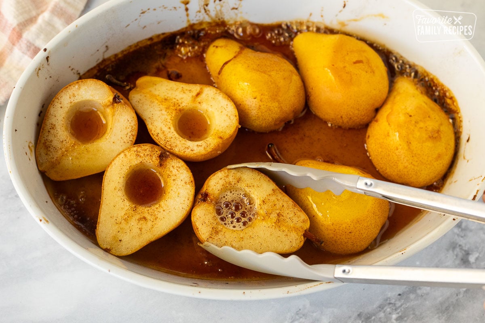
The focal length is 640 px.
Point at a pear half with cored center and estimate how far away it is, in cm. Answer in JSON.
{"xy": [247, 213], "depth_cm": 46.5}
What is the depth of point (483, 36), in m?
0.548
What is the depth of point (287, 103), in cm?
49.4
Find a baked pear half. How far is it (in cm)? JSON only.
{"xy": [142, 198], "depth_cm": 46.5}
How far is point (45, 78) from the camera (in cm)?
46.9
